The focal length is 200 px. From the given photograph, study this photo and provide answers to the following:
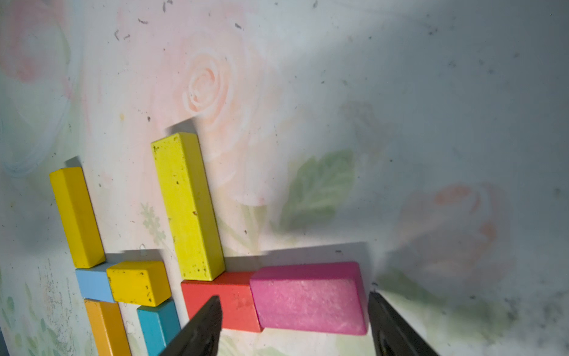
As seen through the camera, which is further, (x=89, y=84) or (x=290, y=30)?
(x=89, y=84)

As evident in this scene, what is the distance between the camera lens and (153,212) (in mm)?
168

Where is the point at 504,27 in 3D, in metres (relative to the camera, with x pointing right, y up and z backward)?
(0.078, 0.050, -0.072)

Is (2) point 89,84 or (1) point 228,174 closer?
(1) point 228,174

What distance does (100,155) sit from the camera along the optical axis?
18.9cm

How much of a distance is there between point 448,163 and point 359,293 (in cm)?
6.5

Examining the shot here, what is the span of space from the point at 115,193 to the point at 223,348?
0.156m

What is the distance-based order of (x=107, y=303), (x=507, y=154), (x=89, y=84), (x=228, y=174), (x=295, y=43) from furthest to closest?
1. (x=107, y=303)
2. (x=89, y=84)
3. (x=228, y=174)
4. (x=295, y=43)
5. (x=507, y=154)

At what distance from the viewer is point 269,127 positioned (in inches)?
4.52

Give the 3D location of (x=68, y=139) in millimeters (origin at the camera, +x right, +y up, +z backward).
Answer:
(-218, 36, -210)

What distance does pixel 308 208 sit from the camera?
11.1cm

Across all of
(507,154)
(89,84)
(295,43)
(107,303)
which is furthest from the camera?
(107,303)

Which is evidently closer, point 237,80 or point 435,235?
point 435,235

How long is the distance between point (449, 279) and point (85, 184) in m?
0.293

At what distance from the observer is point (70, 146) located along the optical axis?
210 mm

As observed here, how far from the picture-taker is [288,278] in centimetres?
10.6

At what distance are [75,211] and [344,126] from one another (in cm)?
24.9

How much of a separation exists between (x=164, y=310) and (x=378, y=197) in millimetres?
183

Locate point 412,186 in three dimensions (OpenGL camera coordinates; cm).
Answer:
(5.7, -0.4, -9.0)

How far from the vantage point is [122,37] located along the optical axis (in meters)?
0.157

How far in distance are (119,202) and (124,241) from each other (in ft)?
0.113

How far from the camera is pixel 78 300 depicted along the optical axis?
10.03 inches

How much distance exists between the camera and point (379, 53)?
89mm
